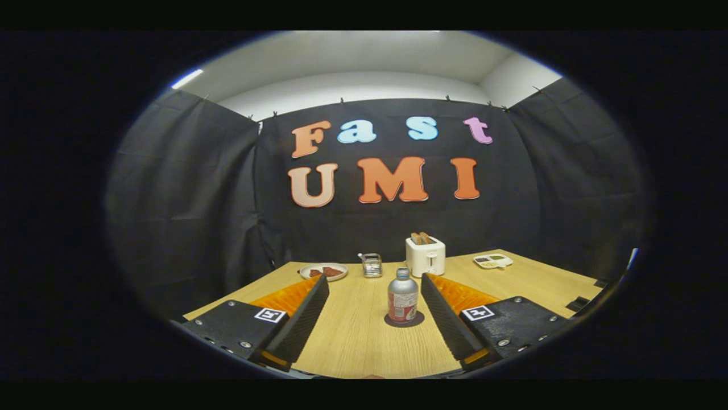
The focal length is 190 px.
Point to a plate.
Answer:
(324,271)

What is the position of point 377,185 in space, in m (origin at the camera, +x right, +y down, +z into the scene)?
(0.048, -0.147, 0.887)

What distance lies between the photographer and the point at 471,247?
846mm

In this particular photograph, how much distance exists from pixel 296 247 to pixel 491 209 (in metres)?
1.081

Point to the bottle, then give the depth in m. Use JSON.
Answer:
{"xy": [402, 298], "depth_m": 0.340}

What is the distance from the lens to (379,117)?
34.00 inches

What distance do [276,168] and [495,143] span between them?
4.137 feet

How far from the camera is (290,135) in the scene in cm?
92.9

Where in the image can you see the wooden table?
(352, 342)

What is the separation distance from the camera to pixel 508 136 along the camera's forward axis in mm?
782

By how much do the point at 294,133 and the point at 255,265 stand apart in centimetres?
90.7

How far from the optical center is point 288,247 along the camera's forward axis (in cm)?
97.7

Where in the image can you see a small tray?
[492,260]

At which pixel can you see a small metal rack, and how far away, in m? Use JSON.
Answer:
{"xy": [371, 265], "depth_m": 0.673}

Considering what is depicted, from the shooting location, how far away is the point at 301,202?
94.6 centimetres

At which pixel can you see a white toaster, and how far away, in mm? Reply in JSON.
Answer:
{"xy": [425, 256], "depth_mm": 581}

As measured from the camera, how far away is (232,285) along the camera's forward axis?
0.741m

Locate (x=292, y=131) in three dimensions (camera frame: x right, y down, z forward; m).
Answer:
(-0.442, -0.540, 0.928)

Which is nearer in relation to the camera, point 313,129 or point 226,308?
point 226,308

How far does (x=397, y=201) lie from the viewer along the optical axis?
2.884 feet

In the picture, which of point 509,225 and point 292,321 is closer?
point 292,321

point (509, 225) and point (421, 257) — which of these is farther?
point (509, 225)

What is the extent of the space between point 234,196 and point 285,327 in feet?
3.455
